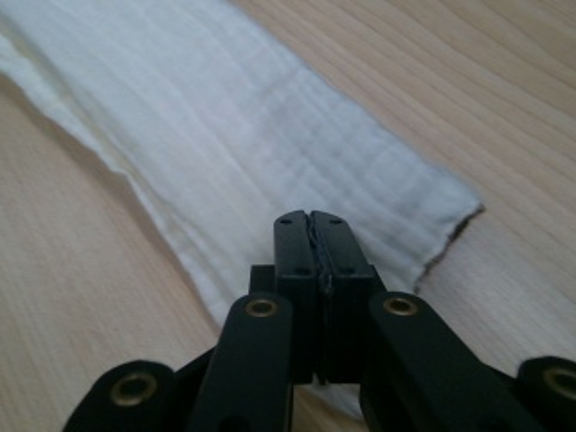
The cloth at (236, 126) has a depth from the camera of 138mm.
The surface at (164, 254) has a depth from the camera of 122mm.
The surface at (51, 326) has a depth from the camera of 115mm.
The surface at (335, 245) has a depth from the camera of 84mm.
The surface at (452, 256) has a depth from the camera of 114mm.
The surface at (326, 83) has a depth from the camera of 143mm.
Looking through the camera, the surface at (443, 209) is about 101mm away.
